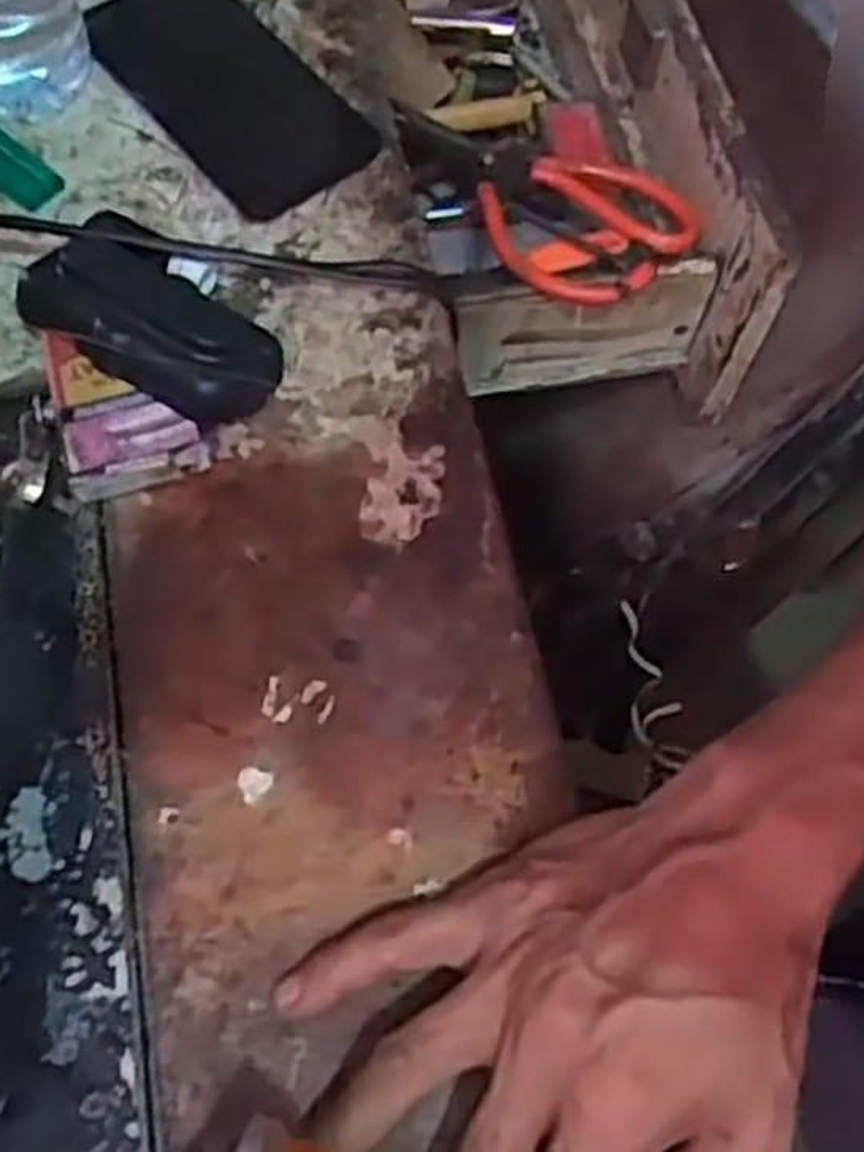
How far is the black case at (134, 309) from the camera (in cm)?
46.8
